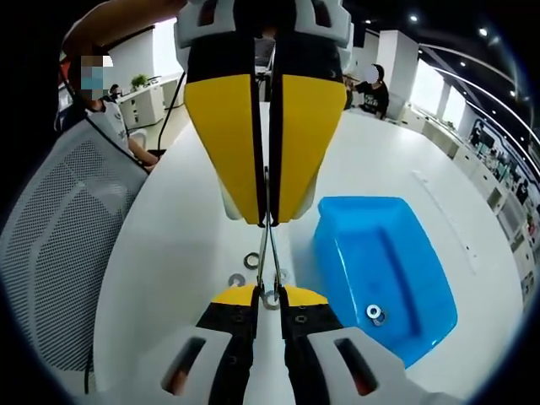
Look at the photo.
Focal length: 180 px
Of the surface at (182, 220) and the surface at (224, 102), the surface at (182, 220) is lower.
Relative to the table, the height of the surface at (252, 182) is 12.9 cm.
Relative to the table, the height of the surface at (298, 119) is 14.7 cm.
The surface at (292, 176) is 13.1 cm above the table.
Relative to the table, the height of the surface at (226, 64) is 16.3 cm.
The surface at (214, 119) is 14.6 cm above the table.
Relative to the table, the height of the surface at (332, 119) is 14.8 cm.
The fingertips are 3.0 cm off the table.
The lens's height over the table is 16.3 cm.
